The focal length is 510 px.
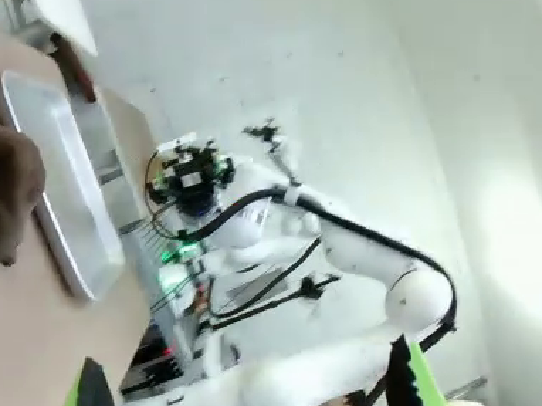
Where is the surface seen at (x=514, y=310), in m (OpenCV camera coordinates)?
(1.649, 0.698, 3.140)

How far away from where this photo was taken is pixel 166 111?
3.517m

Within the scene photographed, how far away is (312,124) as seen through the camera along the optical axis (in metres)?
3.592

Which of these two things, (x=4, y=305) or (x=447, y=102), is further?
(x=447, y=102)

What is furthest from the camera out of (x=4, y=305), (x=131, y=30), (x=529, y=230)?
(x=131, y=30)

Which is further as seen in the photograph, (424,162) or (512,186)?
(424,162)

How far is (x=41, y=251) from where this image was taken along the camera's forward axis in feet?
2.042

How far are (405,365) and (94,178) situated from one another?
94.9 cm

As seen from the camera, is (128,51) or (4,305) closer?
(4,305)

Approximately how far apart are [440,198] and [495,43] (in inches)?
59.41

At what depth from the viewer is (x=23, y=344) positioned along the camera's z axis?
1.570 feet

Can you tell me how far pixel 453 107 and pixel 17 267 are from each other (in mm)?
3045

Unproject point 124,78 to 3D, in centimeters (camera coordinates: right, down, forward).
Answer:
(-104.0, -90.0, 349.3)

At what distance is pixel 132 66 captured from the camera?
349.3cm

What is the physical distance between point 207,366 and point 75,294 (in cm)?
164.4

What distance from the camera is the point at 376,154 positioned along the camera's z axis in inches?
143.10

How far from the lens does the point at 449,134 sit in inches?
130.85

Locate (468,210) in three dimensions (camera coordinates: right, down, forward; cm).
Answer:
(138.7, 4.3, 340.8)

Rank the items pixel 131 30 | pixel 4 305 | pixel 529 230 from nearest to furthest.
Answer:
pixel 4 305 < pixel 529 230 < pixel 131 30

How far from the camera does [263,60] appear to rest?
3.542m

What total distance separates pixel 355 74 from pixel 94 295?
10.529 ft

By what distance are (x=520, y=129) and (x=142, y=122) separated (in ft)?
6.887

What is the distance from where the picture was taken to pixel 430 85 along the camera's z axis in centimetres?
331.1
